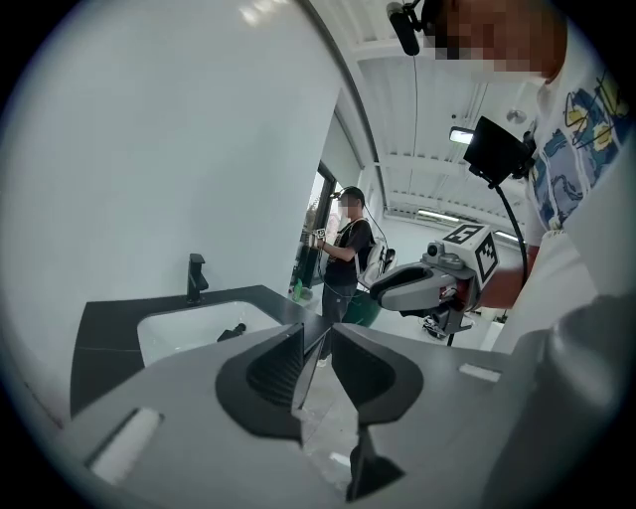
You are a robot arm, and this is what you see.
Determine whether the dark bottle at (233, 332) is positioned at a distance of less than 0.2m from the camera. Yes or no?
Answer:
No
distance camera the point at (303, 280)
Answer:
Roughly 1.87m
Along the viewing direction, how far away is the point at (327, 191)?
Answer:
Roughly 1.68m
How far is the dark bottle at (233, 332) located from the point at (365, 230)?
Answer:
Roughly 0.99m
